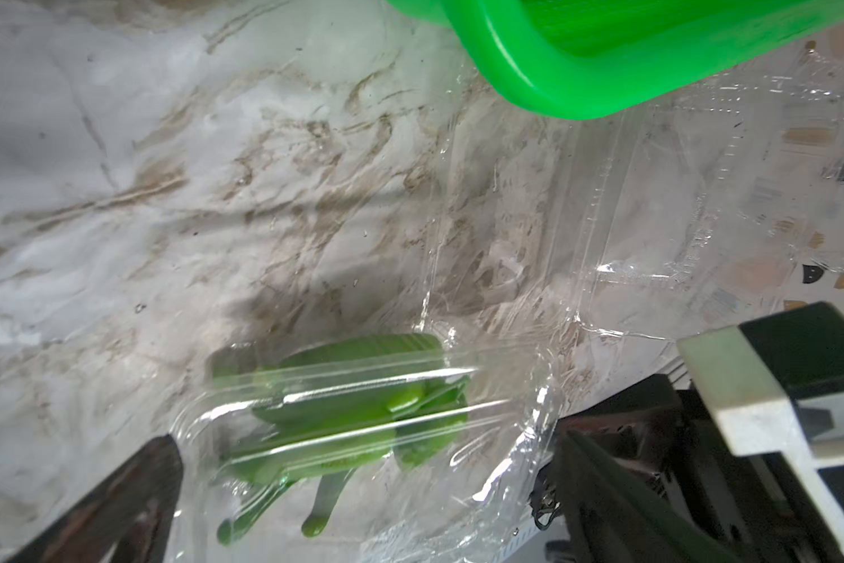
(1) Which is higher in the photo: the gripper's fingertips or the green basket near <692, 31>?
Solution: The green basket near <692, 31> is higher in the photo.
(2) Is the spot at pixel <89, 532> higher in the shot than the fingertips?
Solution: No.
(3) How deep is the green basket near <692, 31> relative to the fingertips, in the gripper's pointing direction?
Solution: Roughly 9.4 cm.
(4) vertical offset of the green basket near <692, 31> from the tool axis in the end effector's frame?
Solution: It's 8.8 cm up.
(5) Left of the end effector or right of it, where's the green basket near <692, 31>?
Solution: My answer: right.
